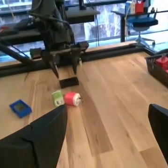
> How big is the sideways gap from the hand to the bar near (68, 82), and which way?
0.105 meters left
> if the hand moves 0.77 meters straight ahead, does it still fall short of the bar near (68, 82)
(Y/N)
N
